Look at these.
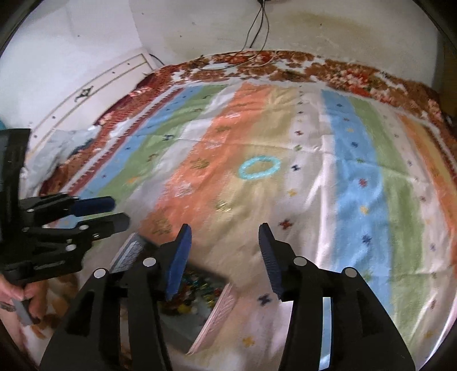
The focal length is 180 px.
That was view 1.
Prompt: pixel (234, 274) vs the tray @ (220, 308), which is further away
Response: pixel (234, 274)

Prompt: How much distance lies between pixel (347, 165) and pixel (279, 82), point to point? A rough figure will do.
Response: 497 mm

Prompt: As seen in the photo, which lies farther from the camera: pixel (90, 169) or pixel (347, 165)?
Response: pixel (90, 169)

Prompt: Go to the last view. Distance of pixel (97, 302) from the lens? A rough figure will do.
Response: 44 mm

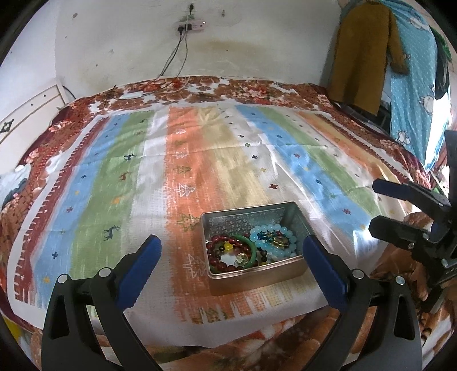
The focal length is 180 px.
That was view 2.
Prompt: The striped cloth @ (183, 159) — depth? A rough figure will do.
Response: 426 mm

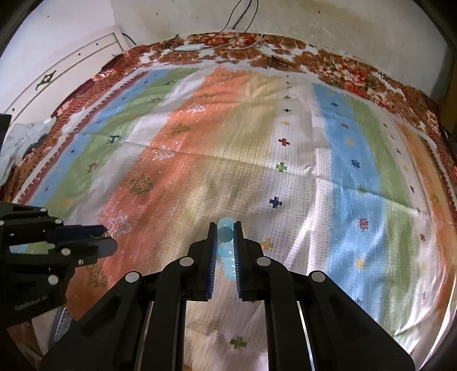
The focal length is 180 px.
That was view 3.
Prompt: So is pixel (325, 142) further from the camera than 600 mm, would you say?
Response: nope

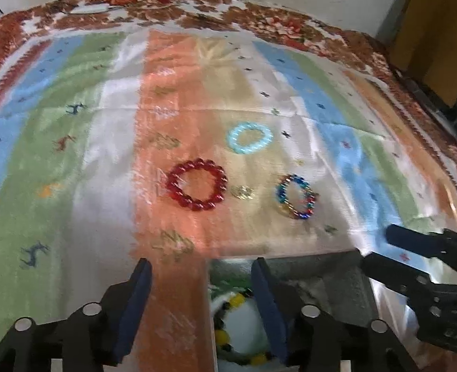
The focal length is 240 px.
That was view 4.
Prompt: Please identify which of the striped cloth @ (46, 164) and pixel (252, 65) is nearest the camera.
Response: the striped cloth @ (46, 164)

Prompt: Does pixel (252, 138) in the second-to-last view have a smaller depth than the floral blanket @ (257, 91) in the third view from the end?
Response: yep

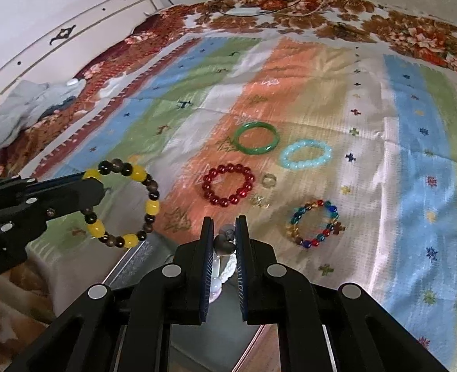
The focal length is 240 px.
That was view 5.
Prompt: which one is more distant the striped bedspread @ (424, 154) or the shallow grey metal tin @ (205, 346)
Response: the striped bedspread

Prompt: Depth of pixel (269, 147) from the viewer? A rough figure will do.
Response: 364 mm

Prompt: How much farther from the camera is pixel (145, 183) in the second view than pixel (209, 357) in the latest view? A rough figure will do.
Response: 150 mm

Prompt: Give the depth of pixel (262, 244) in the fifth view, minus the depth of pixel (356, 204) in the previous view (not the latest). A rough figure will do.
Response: -233 mm

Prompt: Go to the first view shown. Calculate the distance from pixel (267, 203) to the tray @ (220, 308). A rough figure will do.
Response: 181 mm

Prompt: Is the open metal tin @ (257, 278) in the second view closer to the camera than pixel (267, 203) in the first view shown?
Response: yep

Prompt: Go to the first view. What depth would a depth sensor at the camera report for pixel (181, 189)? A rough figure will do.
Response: 323 mm

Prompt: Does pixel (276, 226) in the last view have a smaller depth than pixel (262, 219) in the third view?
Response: nope

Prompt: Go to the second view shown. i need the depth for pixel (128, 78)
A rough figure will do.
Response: 826 mm

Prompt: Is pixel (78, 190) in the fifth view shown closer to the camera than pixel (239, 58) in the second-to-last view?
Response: yep

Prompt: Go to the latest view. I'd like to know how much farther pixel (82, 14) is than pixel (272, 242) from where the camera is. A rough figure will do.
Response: 460 mm

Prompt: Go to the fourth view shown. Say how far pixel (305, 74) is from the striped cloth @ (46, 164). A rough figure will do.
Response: 637 mm

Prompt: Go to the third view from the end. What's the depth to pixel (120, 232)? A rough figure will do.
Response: 200 mm

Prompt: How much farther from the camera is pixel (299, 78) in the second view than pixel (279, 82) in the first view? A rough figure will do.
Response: 531 mm

